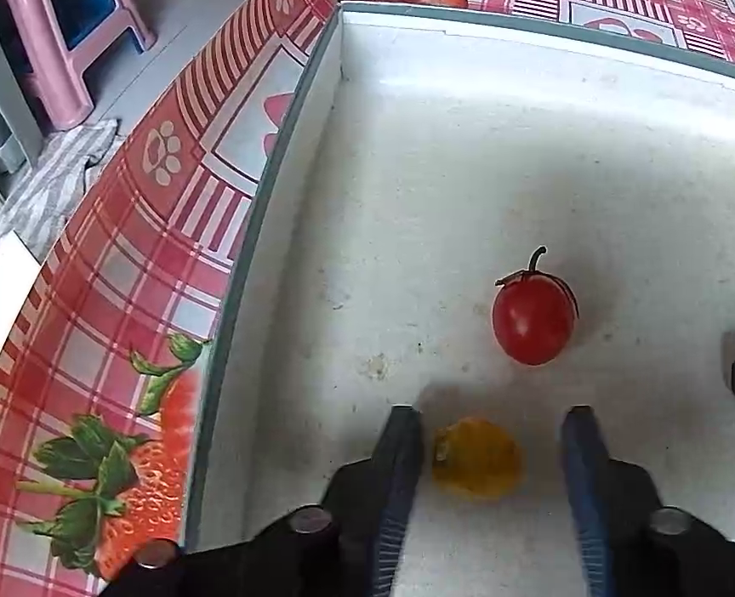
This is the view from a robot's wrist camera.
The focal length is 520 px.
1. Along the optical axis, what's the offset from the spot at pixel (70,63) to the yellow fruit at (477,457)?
-35.2 inches
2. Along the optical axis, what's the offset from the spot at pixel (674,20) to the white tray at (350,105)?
-1.9 inches
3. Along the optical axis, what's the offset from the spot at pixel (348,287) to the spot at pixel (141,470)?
-1.0 inches
